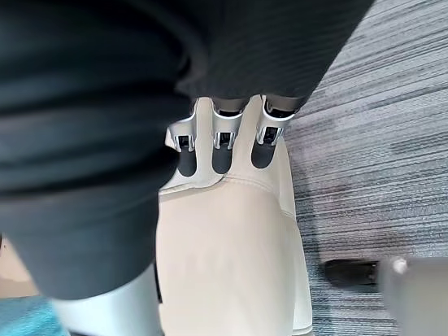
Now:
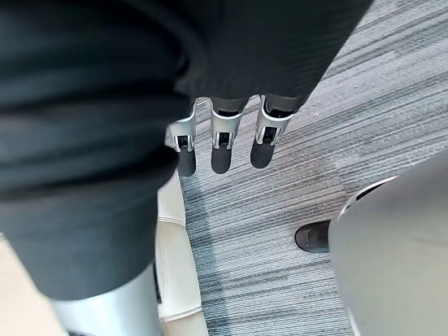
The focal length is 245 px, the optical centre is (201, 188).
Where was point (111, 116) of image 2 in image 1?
on the gripper
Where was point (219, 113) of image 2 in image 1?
on the gripper
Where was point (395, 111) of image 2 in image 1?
out of view
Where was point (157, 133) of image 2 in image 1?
on the gripper
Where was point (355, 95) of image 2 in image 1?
out of view
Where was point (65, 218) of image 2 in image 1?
on the gripper
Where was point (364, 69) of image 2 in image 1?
out of view
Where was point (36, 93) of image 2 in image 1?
on the gripper
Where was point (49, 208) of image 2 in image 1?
on the gripper
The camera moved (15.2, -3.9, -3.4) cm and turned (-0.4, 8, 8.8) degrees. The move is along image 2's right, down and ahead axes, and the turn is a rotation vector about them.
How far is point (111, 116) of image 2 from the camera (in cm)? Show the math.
Same point in image 1: it moves with the camera, so can't triangulate
Estimated depth ~ 4.8 cm
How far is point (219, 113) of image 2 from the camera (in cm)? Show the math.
Same point in image 1: it moves with the camera, so can't triangulate
Estimated depth ~ 14.2 cm
